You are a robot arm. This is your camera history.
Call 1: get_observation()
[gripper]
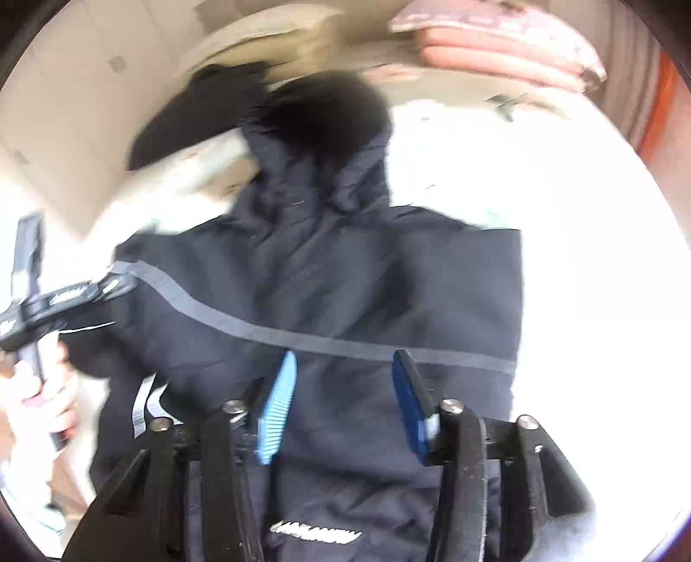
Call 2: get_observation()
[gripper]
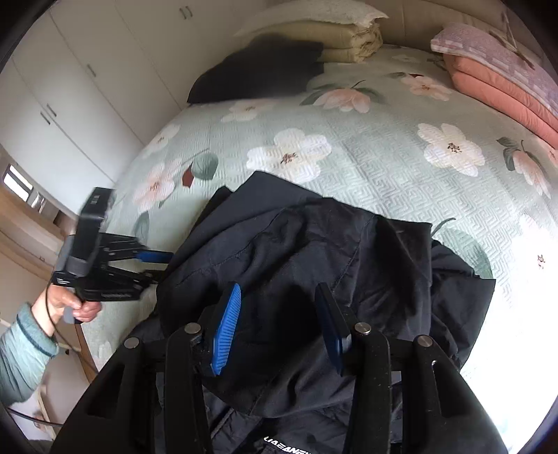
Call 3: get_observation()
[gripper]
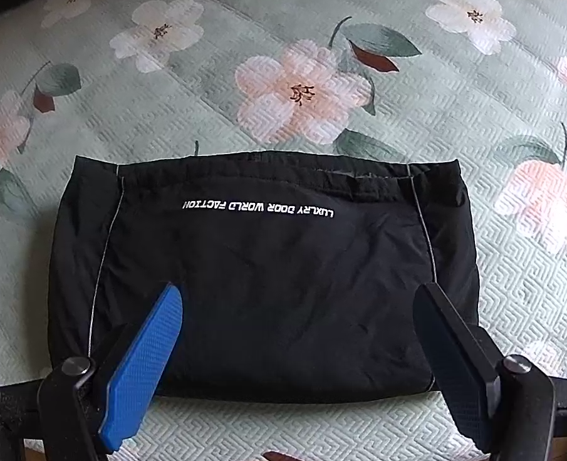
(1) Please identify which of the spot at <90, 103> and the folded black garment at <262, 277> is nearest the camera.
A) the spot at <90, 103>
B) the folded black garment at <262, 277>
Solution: B)
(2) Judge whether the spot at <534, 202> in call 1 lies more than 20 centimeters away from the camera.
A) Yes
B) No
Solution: A)
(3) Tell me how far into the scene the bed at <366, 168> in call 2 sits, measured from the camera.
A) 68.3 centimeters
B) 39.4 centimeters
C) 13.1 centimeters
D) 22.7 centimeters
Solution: B)
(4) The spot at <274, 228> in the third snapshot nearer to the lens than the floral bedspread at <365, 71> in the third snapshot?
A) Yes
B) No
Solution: A)
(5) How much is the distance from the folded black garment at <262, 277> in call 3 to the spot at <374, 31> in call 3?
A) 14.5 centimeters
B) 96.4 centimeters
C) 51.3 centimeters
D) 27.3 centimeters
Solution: C)
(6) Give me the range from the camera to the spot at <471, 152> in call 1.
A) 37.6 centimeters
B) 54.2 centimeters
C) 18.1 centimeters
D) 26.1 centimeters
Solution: A)
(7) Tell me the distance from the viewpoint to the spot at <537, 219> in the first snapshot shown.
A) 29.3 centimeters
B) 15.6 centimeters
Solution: A)
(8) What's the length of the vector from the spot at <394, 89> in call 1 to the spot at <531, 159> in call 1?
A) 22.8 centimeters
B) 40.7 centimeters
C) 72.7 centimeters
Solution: B)
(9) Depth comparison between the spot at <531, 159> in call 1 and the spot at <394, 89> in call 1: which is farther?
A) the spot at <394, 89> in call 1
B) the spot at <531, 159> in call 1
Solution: A)
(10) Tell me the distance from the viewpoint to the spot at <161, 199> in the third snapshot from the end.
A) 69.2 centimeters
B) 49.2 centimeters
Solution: B)
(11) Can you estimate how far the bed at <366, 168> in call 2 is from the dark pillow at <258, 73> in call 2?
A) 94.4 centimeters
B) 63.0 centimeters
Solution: B)
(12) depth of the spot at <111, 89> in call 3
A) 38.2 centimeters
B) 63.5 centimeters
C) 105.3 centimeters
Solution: B)
